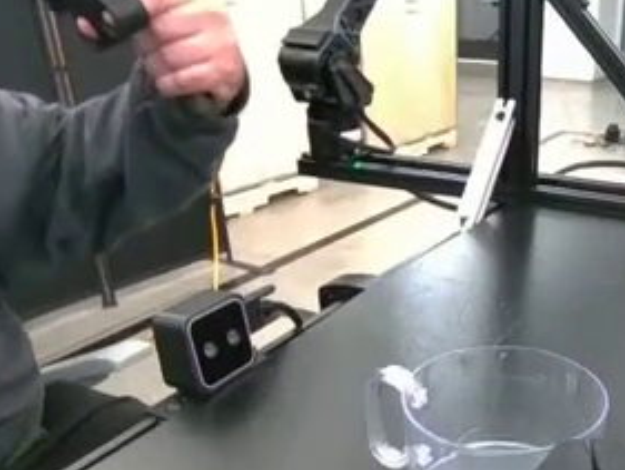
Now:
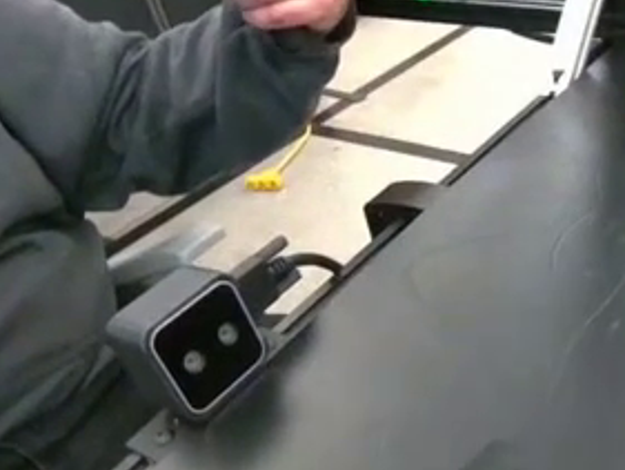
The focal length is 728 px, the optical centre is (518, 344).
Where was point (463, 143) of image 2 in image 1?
hidden
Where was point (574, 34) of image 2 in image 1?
[477, 194]
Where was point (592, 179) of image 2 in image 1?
[490, 279]
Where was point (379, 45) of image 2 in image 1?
[283, 231]
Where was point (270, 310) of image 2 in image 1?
[255, 336]
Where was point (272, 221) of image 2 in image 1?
hidden
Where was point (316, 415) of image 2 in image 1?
[294, 397]
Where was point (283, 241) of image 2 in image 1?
[271, 289]
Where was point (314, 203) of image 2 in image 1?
hidden
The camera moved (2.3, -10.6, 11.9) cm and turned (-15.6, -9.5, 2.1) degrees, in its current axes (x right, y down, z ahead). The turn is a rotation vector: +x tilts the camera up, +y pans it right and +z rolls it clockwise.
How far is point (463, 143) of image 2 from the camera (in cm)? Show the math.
Match in image 1: hidden, so can't triangulate
Depth by eye ~ 214.5 cm
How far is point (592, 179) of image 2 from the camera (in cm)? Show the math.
Match in image 1: (490, 279)
Lens distortion: small
Without the rotation = (490, 279) rotated by (15.6, 9.5, -2.1) degrees = (608, 66)
Disparity in y = 66 - 179 = -113 px
Pixels from centre = 66 - 344 = -278 px
Depth = (focal length * move down - pixels from centre * move ahead) / disparity = (728 * (-10.6) - (-278) * 11.9) / (-113) = (-7716.8 - (-3308.2)) / (-113) = -4408.6 / (-113) = 39.0 cm
